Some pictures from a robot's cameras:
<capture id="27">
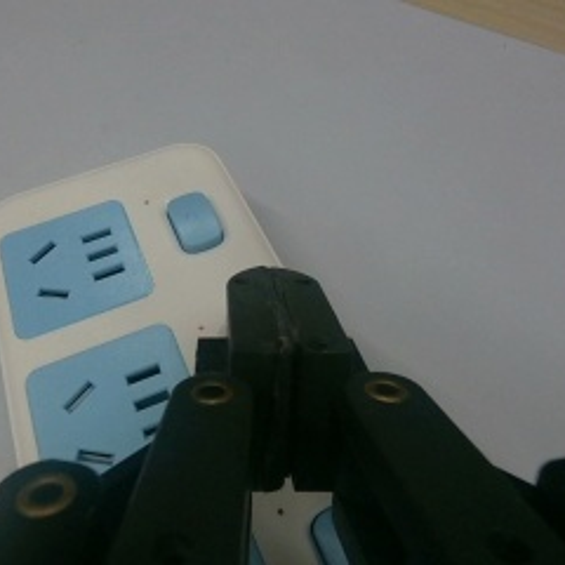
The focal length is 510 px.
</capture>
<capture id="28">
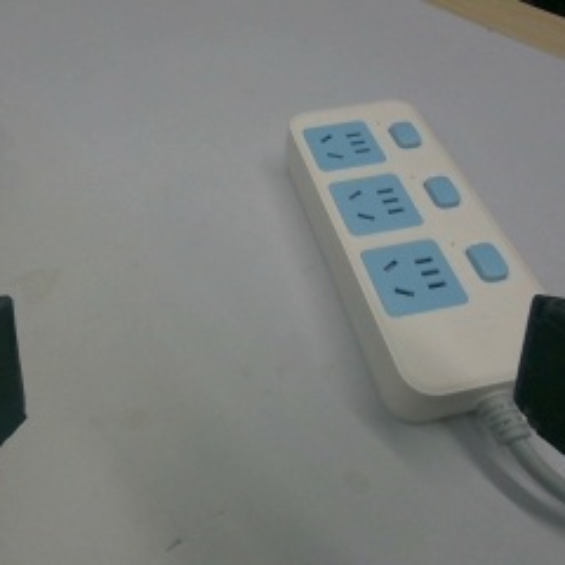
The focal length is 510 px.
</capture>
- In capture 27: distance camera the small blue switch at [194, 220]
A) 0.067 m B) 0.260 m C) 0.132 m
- C)
